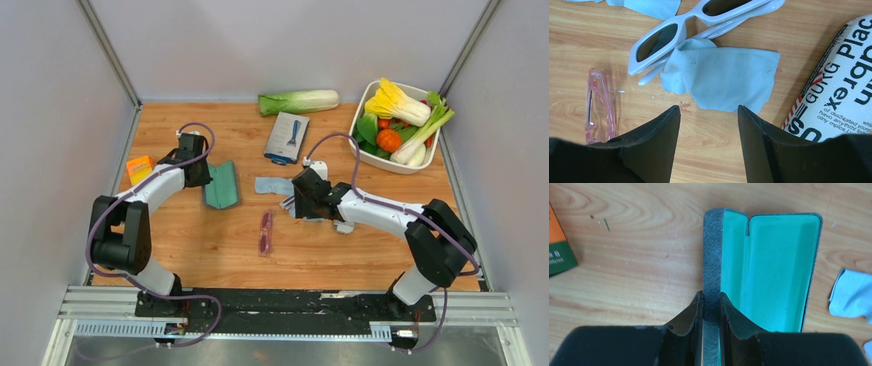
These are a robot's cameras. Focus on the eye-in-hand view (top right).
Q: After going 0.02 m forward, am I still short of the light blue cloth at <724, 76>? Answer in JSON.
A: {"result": true}
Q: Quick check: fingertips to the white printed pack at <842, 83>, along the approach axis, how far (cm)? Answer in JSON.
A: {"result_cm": 0.9}
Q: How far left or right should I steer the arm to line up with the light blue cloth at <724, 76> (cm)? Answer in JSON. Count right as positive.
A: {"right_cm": 2.1}
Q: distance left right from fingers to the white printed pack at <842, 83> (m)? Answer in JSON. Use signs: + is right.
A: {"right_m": 0.117}
